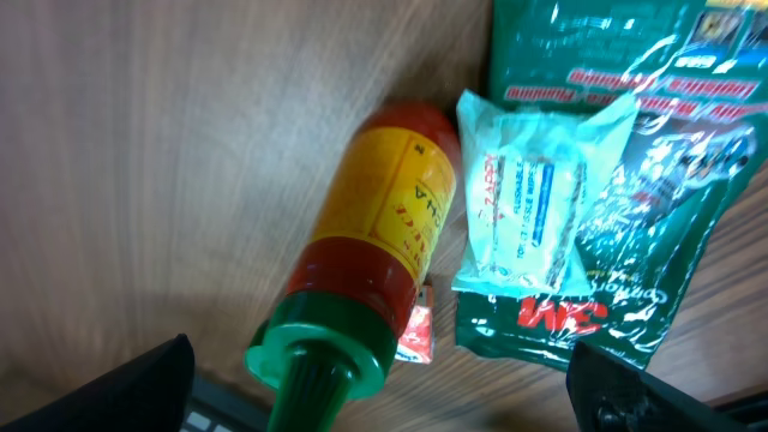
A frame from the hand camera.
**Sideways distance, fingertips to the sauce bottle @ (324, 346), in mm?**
16 mm to the left

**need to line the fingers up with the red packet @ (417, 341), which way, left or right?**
right

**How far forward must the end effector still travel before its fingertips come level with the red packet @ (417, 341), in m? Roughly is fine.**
0.17 m

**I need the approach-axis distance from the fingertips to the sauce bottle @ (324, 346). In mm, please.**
14 mm

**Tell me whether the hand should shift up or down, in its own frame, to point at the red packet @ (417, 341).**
down

